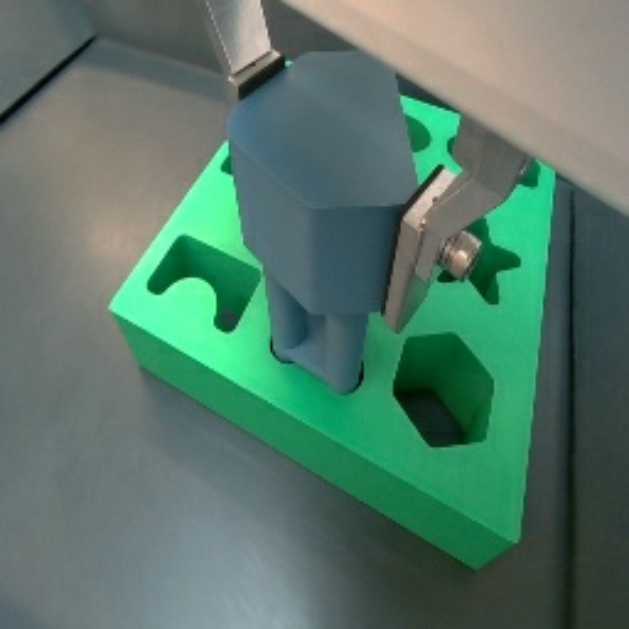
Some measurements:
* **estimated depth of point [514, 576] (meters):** 0.205
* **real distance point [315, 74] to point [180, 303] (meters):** 0.126
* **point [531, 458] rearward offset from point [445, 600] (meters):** 0.033
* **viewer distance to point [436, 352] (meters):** 0.226
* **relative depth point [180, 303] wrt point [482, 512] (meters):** 0.052
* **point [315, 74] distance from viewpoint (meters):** 0.148
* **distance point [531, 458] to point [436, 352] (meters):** 0.080
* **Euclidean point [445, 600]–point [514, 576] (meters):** 0.040
